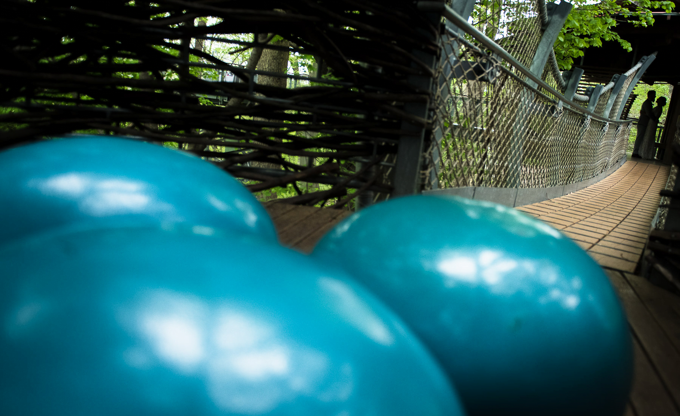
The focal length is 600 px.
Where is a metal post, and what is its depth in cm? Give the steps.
Position in the image: (414, 131)
Opposite edges: (402, 194), (432, 13)
Apparent span = √((432 − 402)² + (194 − 13)²) = 183 px
Physical span ≈ 109.3 cm
Distance = focal length × physical span / apparent span = 600 × 109.3 / 183 = 358.4 cm
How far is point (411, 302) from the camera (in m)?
2.329
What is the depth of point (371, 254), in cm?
239.8
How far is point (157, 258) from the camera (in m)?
2.006
